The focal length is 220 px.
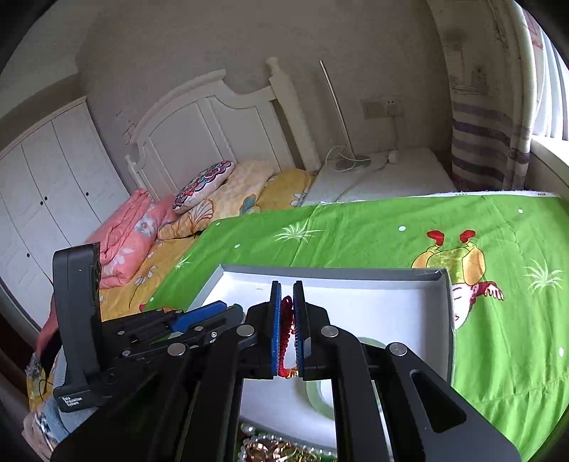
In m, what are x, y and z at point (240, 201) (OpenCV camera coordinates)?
(-0.185, -0.137, 0.865)

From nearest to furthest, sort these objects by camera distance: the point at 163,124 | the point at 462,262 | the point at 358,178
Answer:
the point at 462,262, the point at 358,178, the point at 163,124

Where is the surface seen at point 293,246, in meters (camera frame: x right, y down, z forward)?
(0.010, 0.017, 0.336)

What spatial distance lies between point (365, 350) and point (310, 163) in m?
1.006

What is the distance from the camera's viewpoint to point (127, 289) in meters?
0.784

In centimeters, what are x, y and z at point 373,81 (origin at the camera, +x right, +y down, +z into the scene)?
(35.7, -62.9, 68.5)

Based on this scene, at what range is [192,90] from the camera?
0.907 meters

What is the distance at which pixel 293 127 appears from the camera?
0.902m

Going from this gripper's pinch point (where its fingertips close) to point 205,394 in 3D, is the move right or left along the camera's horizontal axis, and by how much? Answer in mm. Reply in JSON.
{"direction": "left", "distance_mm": 23}

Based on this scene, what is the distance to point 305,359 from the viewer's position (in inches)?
2.56

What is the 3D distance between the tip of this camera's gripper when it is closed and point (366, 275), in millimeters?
121

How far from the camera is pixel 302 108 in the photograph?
0.872m

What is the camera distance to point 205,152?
3.828 feet

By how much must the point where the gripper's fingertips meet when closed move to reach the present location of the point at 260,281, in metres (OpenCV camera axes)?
(-0.037, 0.026, 0.163)

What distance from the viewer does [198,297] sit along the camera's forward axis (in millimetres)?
269

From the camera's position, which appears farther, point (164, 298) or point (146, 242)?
point (146, 242)

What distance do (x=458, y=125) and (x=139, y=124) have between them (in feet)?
5.819

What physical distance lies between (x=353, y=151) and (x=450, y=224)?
76.8 cm

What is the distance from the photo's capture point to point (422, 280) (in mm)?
186

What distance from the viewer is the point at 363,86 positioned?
71.4cm

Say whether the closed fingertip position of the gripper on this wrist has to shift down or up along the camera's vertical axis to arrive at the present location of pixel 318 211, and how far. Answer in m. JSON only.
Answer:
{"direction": "up", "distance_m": 0.078}

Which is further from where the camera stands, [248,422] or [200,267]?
[200,267]

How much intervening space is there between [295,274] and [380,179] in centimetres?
57.6

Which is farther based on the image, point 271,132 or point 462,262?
point 271,132

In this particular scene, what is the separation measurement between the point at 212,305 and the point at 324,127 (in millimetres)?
924

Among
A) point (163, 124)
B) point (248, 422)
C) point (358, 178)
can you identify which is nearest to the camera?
point (248, 422)

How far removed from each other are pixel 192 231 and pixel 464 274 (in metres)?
0.945
